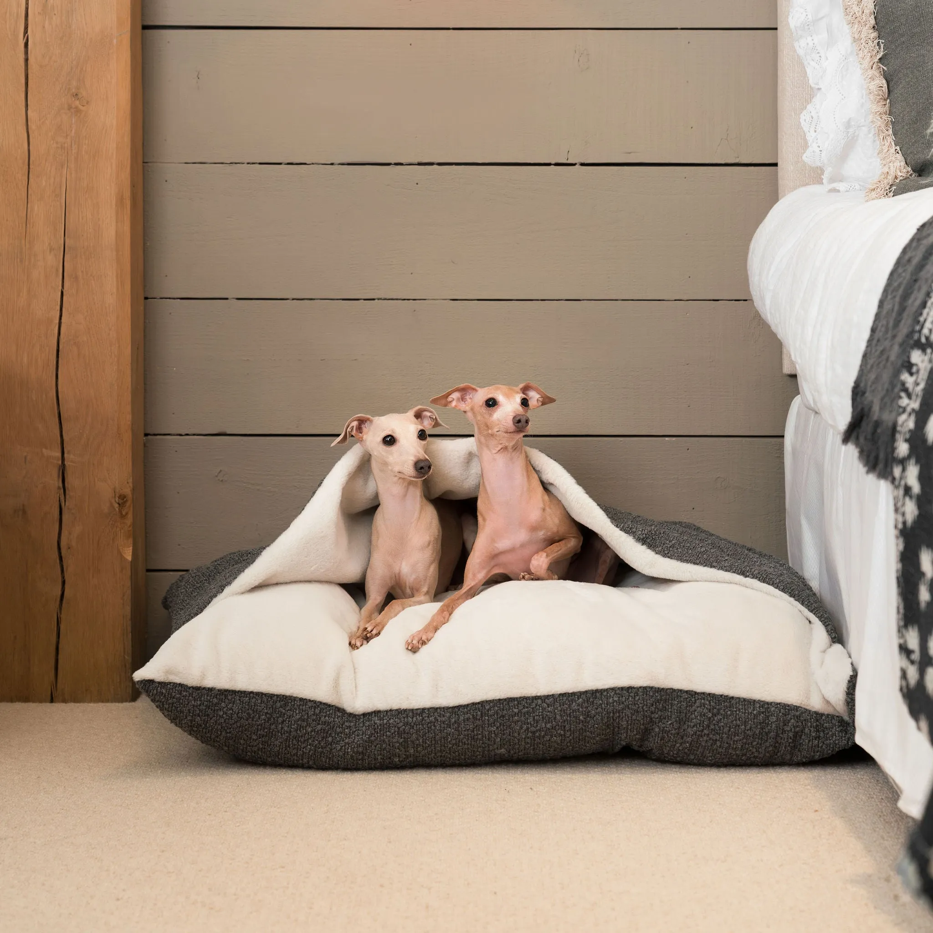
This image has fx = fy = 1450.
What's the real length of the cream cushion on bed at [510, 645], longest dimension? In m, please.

0.89

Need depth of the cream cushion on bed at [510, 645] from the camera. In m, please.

1.85

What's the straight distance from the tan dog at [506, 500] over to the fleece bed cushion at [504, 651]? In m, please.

0.33

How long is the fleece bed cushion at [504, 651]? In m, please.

0.87

